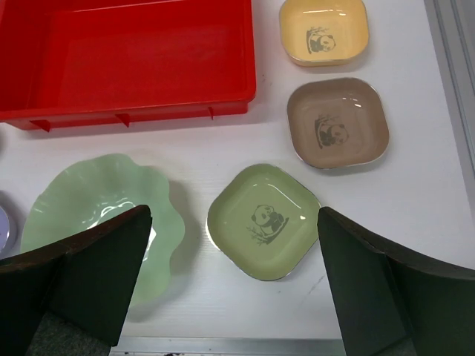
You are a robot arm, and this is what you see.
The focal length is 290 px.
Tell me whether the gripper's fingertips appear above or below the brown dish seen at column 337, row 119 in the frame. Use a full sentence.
In the frame, the gripper's fingertips are below the brown dish seen at column 337, row 119.
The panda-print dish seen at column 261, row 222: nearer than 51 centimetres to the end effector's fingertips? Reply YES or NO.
YES.
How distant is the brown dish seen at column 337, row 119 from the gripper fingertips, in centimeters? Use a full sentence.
The Euclidean distance from the gripper fingertips to the brown dish seen at column 337, row 119 is 37.3 centimetres.
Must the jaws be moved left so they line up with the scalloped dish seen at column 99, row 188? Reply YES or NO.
YES.
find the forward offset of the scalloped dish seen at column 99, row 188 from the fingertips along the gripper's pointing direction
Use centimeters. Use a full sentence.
The fingertips would come level with the scalloped dish seen at column 99, row 188 after a forward move of 18.9 centimetres.
